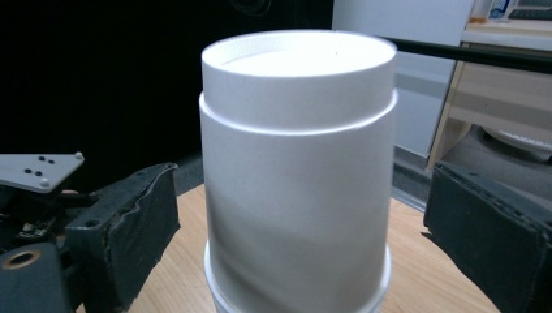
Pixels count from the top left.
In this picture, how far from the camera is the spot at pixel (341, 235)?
About 3.6 inches
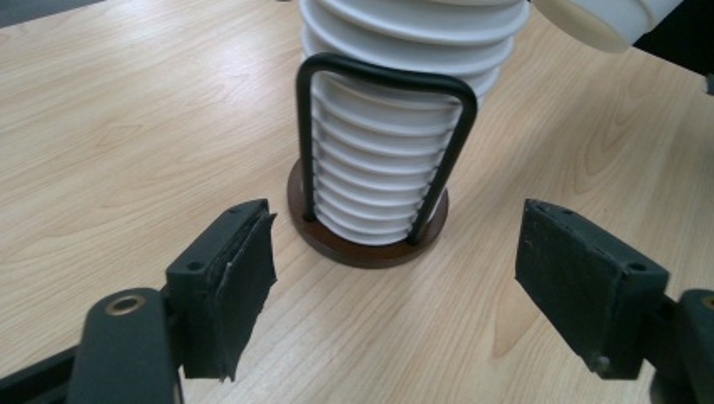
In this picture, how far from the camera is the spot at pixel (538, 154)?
About 11.9 inches
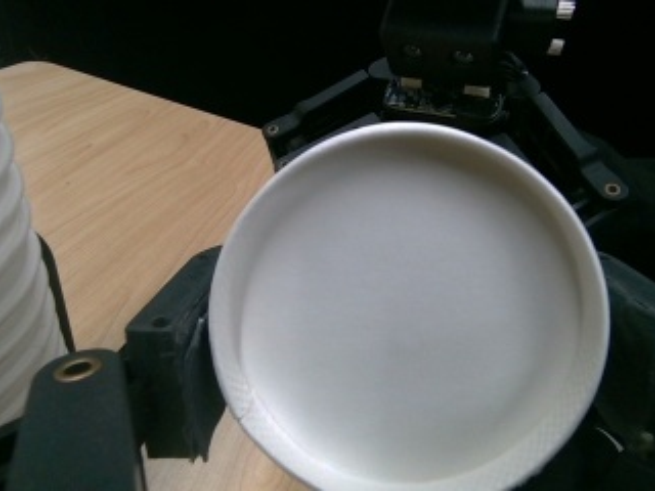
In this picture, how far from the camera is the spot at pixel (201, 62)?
About 40.7 inches
